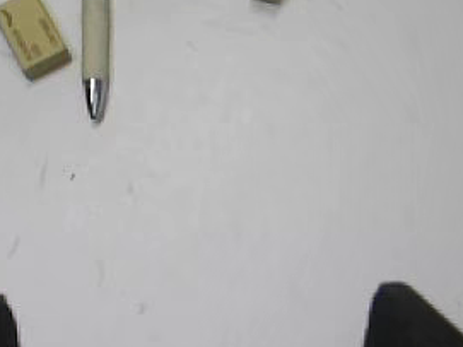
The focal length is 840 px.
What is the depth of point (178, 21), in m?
0.364
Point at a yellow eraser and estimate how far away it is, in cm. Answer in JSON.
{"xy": [24, 21], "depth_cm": 35.5}
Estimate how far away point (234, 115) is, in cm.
35.2
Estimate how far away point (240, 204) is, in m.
0.342
